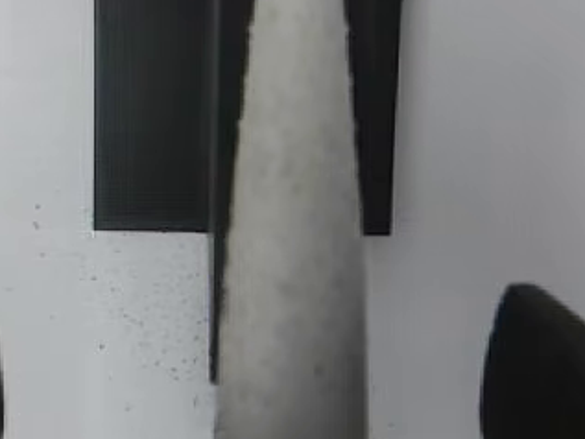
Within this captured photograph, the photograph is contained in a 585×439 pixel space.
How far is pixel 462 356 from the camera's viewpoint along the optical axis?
26.0 centimetres

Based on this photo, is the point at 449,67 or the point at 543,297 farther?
the point at 449,67

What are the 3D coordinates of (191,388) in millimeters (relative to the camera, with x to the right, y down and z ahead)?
(-28, 47, 254)

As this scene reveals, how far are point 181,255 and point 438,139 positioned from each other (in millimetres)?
77

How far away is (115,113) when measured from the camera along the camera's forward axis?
233mm

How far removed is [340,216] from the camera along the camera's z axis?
0.10m

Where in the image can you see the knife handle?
[294,377]

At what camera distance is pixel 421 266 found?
25.4cm

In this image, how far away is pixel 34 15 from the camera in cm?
22.9

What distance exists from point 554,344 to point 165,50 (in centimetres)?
15.3

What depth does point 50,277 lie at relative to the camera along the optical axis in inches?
9.59

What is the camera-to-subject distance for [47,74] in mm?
232

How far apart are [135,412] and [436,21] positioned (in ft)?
0.44

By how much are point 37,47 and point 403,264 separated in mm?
114

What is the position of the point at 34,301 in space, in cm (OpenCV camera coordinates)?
(-7.0, 2.2, 24.4)

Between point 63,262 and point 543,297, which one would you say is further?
point 63,262

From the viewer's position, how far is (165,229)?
24.2 cm

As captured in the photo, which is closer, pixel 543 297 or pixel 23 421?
pixel 543 297
